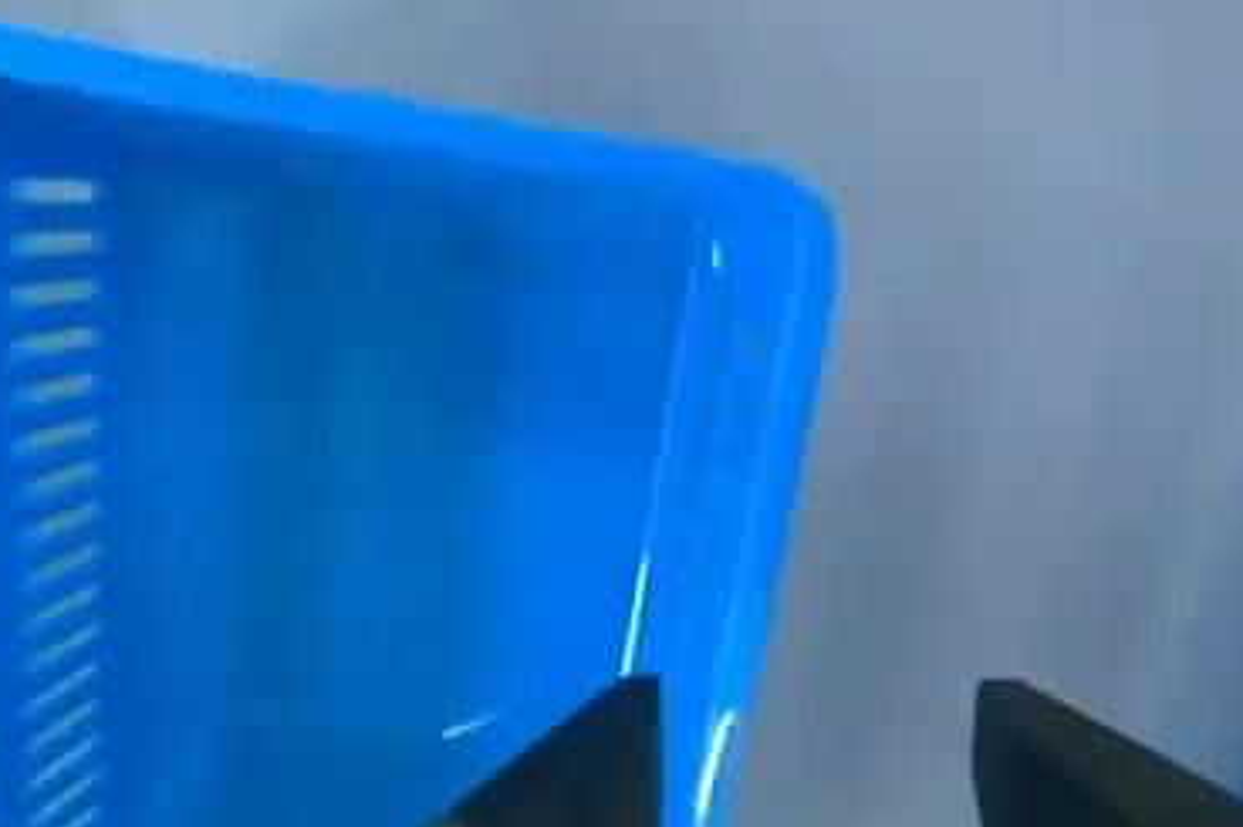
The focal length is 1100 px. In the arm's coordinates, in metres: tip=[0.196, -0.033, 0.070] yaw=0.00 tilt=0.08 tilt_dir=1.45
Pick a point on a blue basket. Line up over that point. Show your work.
Blue basket: at (244, 491)
Where the gripper would land: (782, 531)
Error right in the picture ≈ -0.087 m
Error up in the picture ≈ 0.008 m
Picture right, in the arm's axes = (cos(yaw), sin(yaw)) = (cos(0.00), sin(0.00)) = (1.000, 0.000)
Picture up, in the arm's axes = (-sin(yaw), cos(yaw)) = (0.000, 1.000)
Move = error right × picture right + error up × picture up = -0.087 × (1.000, 0.000) + 0.008 × (0.000, 1.000) = (-0.087, 0.008) m
Target = tip + move = (0.196, -0.033) + (-0.087, 0.008) = (0.109, -0.025) m
Length of the move = √((-0.087)² + 0.008²) = 0.087 m
Lined up to begin with (within 0.02 m)? 0.087 ≥ 0.02, so no
